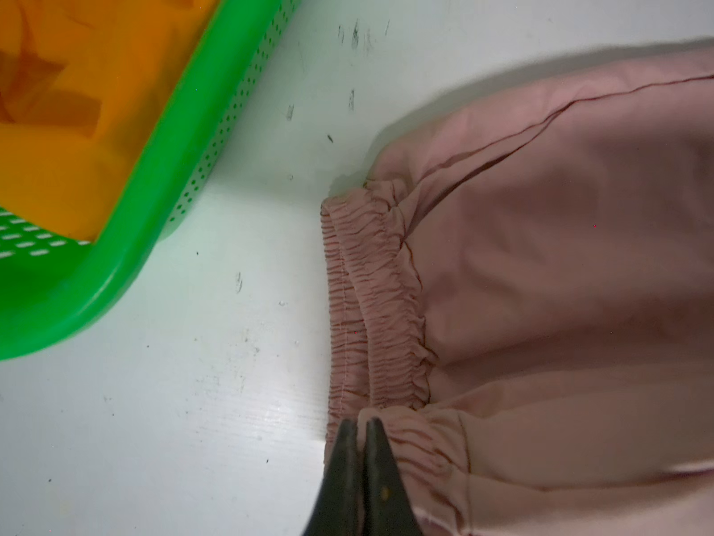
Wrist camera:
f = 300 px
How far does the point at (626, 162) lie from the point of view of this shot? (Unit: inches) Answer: Somewhere near 8 inches.
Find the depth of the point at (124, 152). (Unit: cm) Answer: 10 centimeters, roughly.
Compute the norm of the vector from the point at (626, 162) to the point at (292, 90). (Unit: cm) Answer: Looks like 23 centimeters.
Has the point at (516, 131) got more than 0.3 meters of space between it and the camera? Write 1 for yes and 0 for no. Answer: 0
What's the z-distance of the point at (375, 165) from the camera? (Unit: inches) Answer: Approximately 8 inches.
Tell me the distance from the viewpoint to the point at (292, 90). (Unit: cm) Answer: Looks like 19 centimeters.
